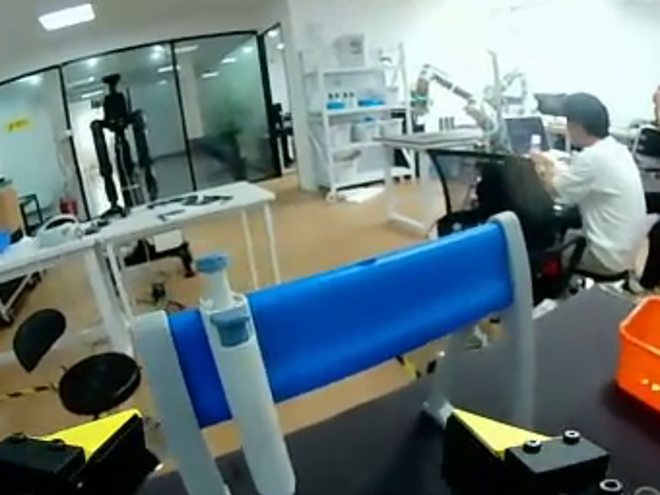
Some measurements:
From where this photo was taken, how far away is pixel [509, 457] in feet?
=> 0.2
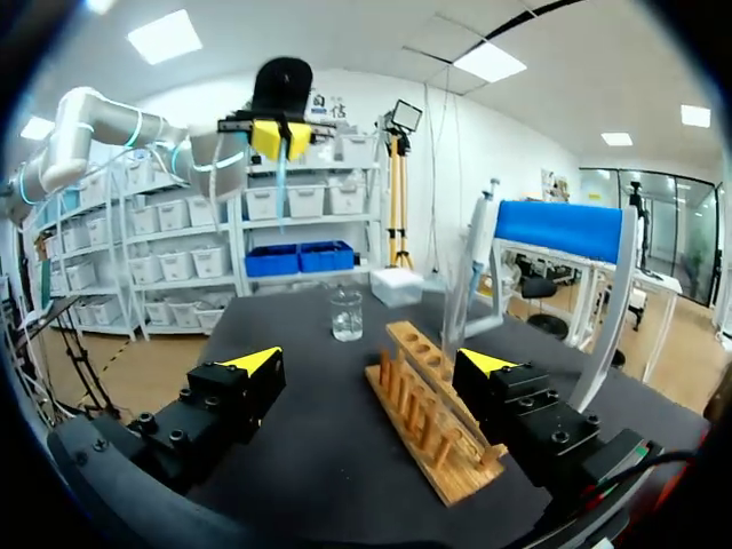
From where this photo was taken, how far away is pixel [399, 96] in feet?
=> 7.4
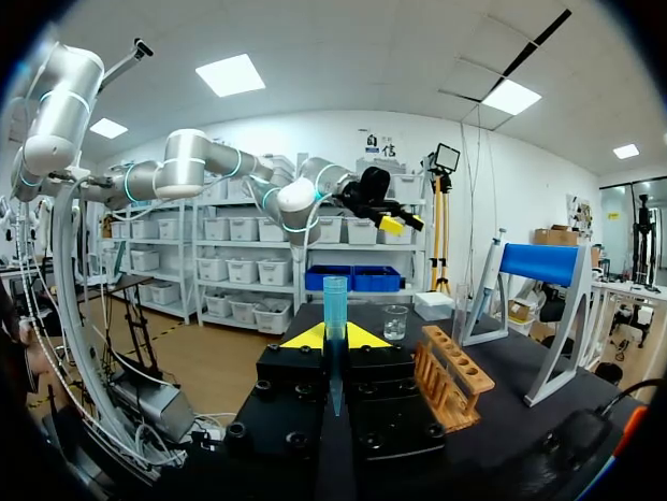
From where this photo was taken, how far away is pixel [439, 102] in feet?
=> 6.7
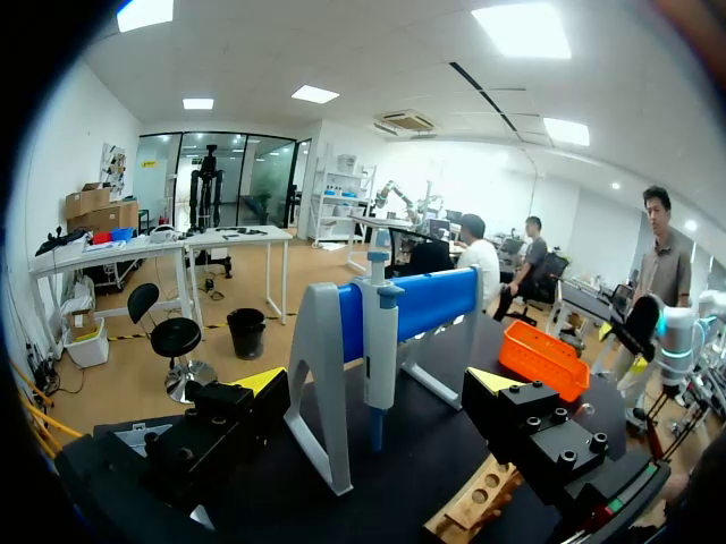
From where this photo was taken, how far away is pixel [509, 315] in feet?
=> 8.6
